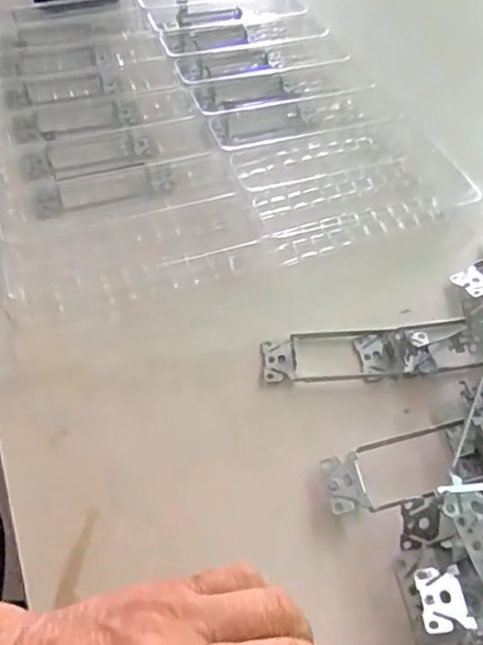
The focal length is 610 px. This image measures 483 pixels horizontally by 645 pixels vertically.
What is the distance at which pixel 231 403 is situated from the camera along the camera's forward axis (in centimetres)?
36.1

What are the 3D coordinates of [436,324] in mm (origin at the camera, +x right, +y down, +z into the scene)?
(128, 1, 391)

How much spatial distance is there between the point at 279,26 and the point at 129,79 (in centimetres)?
18.7

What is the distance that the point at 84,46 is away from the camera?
58.7 centimetres

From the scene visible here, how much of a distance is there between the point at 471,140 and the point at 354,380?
771 millimetres

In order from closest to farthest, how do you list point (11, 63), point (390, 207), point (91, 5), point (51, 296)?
point (51, 296) → point (390, 207) → point (11, 63) → point (91, 5)

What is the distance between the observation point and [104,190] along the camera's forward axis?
1.552 feet

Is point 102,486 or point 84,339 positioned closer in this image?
point 102,486

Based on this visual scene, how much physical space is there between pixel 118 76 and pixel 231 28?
0.457 feet

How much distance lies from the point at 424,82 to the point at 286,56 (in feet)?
1.514

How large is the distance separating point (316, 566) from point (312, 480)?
4.4cm

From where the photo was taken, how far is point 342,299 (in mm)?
406

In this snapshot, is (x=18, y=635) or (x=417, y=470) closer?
(x=18, y=635)

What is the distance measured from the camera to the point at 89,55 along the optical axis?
23.19 inches

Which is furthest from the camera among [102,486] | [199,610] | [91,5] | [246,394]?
[91,5]

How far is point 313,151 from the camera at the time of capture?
499 millimetres

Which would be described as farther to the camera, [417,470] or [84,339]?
[84,339]

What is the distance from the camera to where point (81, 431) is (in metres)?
0.348

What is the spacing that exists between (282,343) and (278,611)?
0.588 ft

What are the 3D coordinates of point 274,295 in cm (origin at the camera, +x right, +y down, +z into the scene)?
(2.3, -1.9, 41.0)

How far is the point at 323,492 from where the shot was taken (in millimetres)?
328

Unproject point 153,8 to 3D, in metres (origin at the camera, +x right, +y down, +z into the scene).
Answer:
(-0.093, -0.329, 0.624)

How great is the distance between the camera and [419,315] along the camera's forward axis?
39.8 cm
